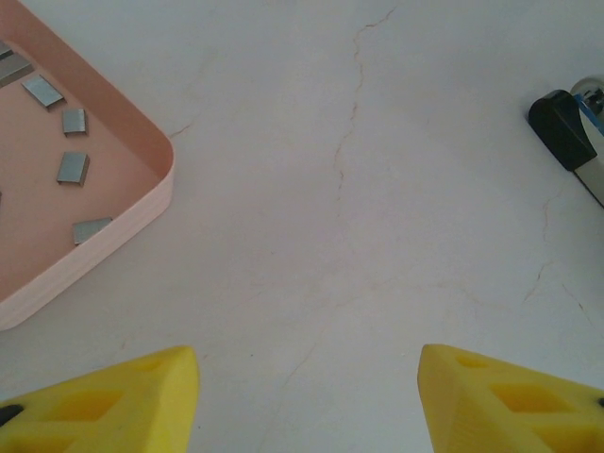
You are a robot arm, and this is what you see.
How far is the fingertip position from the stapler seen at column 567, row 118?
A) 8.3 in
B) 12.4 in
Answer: B) 12.4 in
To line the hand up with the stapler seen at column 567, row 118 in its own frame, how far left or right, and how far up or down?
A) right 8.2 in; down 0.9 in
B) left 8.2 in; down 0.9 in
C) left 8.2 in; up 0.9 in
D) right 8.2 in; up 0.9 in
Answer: D) right 8.2 in; up 0.9 in
